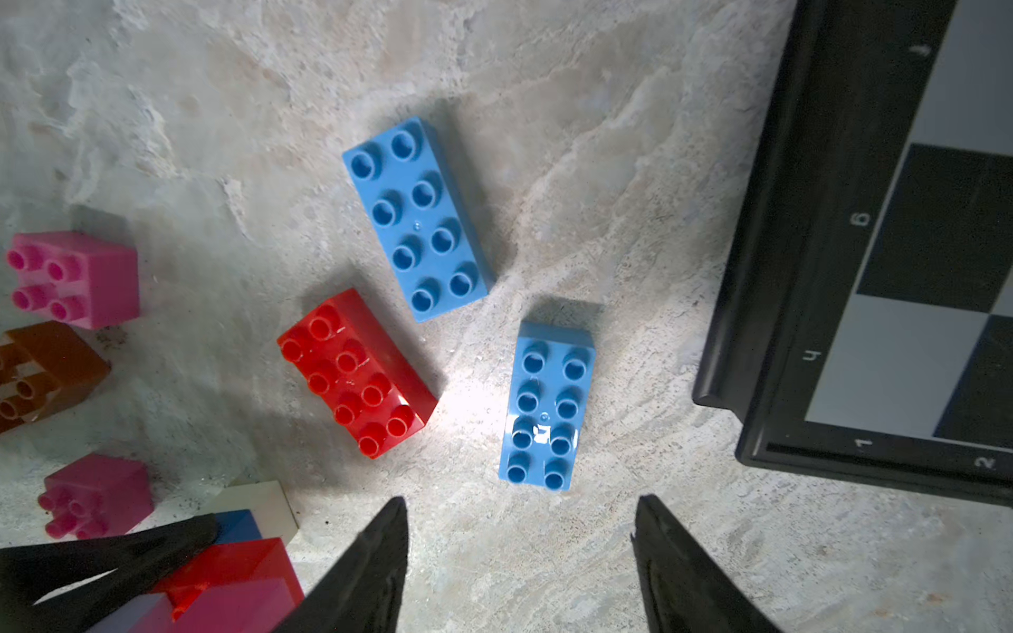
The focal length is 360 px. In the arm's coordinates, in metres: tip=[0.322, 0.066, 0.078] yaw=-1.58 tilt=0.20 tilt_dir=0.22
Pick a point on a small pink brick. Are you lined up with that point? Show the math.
Small pink brick: at (248, 607)
Going straight down, the gripper lands at: (524, 411)
Gap right in the picture ≈ -0.090 m
Gap up in the picture ≈ -0.046 m
Picture right, in the arm's axes = (cos(yaw), sin(yaw)) = (cos(-1.58), sin(-1.58)) = (-0.009, -1.000)
Picture up, in the arm's axes = (-sin(yaw), cos(yaw)) = (1.000, -0.009)
Move = gap right * picture right + gap up * picture up = -0.090 * (-0.009, -1.000) + (-0.046) * (1.000, -0.009) = (-0.045, 0.090) m
New position = tip + move = (0.322, 0.066) + (-0.045, 0.090) = (0.277, 0.156) m
Length of the move = sqrt((-0.045)^2 + 0.090^2) = 0.101 m
Lined up (within 0.02 m)? 0.101 >= 0.02, so no
